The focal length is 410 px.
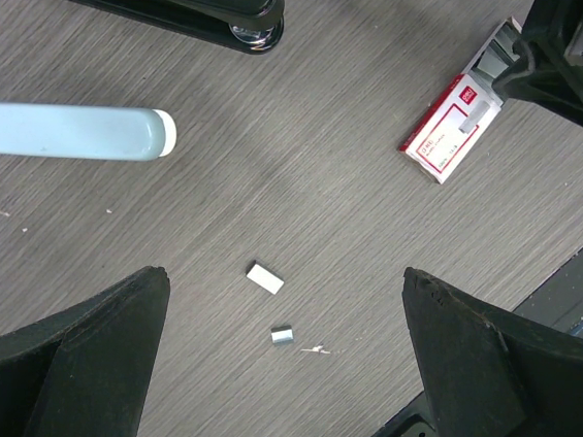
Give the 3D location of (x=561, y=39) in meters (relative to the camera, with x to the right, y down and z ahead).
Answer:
(0.108, -0.071, 0.161)

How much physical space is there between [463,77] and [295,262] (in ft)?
0.577

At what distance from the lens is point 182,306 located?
296mm

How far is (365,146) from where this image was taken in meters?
0.290

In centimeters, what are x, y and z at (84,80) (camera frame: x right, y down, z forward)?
(-13.0, -8.6, 25.3)

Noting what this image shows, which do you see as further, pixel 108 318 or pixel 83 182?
pixel 83 182

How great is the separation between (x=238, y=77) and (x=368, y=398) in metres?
0.275

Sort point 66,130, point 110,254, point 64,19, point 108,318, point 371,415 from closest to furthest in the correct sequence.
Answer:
point 108,318
point 66,130
point 64,19
point 110,254
point 371,415

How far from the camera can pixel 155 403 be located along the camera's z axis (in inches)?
12.22

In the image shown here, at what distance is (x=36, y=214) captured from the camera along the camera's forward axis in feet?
0.874

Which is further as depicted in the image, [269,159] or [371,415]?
[371,415]

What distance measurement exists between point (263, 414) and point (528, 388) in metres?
0.295

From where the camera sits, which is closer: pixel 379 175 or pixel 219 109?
pixel 219 109

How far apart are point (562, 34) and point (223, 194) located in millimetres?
205

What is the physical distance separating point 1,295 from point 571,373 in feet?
1.062

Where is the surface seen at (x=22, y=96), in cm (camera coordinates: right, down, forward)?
(-16.6, -7.6, 25.0)

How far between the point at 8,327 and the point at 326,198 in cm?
24.2

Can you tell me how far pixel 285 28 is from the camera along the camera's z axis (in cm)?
26.4

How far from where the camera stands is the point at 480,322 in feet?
0.295

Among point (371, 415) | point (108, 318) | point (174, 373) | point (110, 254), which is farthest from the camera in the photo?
point (371, 415)

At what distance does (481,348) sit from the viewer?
8.8cm

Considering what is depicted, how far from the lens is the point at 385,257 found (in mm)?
312

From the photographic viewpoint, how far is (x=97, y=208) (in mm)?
271
